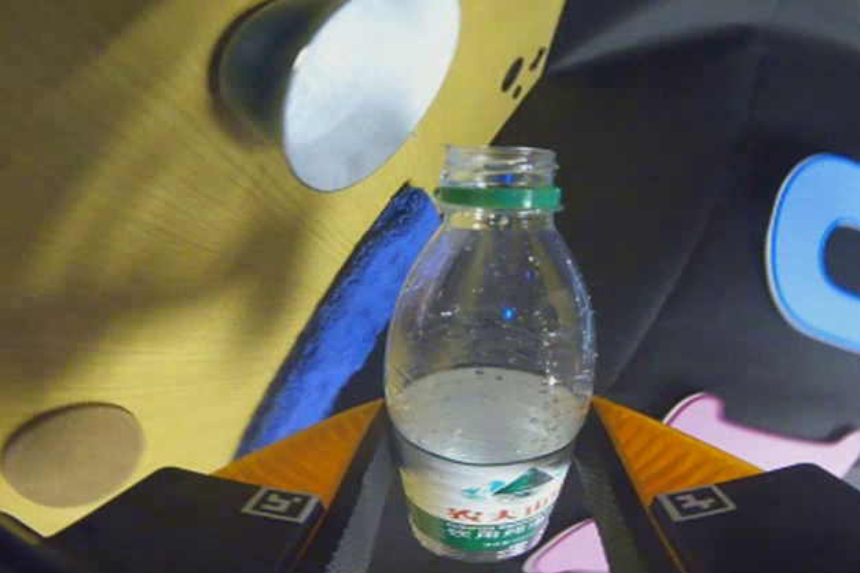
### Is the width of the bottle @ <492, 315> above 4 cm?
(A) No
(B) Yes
(B)

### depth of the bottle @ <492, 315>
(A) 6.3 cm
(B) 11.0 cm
(B)

